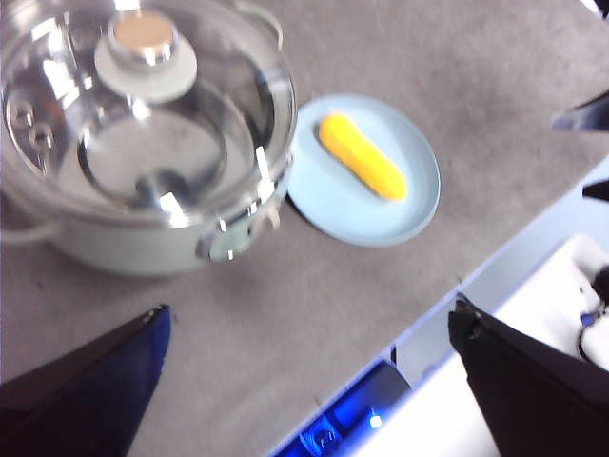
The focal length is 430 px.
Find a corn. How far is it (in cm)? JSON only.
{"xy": [362, 155], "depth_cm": 50.5}
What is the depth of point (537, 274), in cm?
57.4
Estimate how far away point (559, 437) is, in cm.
8.5
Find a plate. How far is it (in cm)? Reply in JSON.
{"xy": [328, 204], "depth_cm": 49.8}
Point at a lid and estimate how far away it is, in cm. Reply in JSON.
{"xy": [144, 114], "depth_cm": 44.6}
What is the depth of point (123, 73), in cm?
31.3
